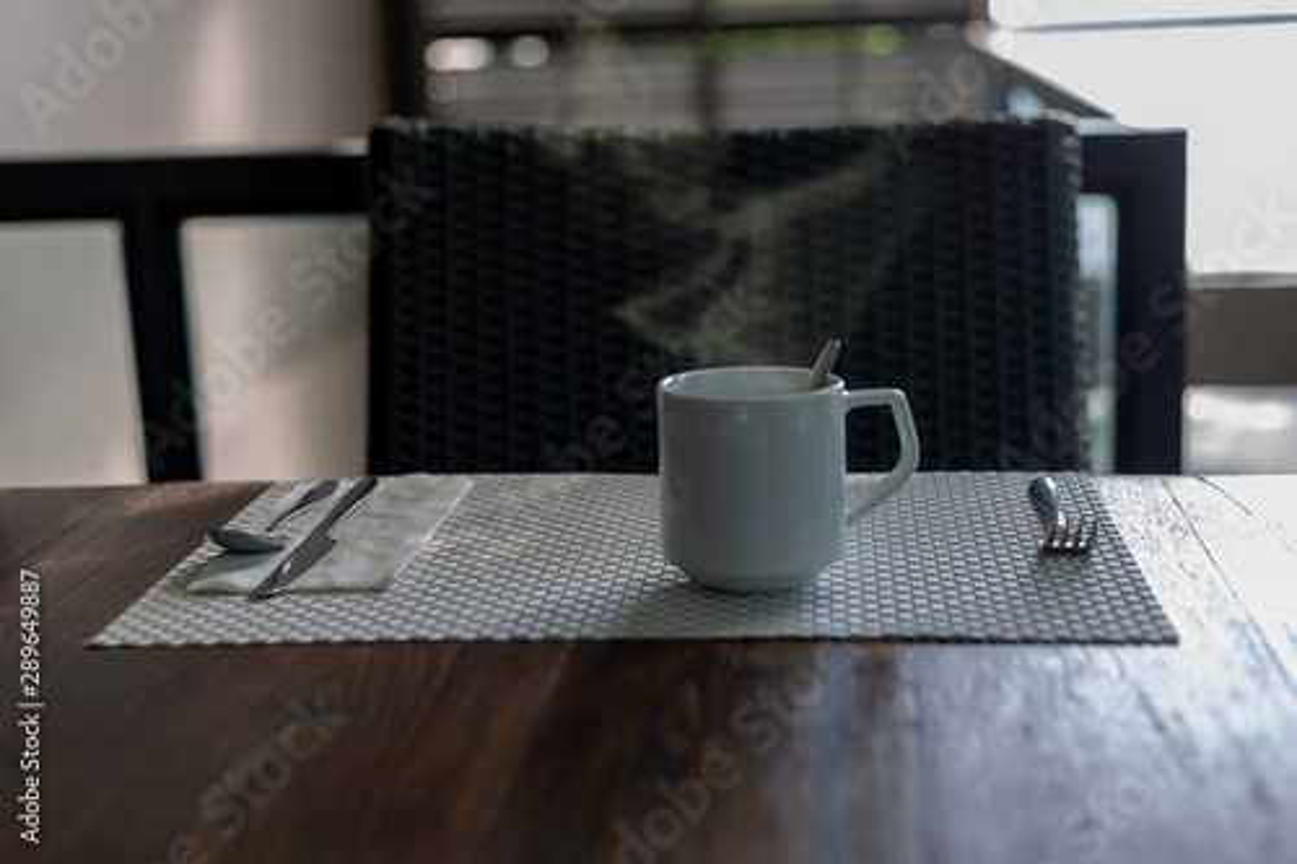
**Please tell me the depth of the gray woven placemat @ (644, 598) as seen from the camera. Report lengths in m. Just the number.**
0.909

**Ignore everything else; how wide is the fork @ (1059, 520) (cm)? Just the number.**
2.6

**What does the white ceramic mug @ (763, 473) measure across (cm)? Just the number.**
11.3

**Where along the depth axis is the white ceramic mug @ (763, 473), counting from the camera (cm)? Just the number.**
89.5

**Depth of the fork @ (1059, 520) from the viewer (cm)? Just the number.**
97.4

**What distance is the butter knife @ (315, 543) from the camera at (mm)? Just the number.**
981

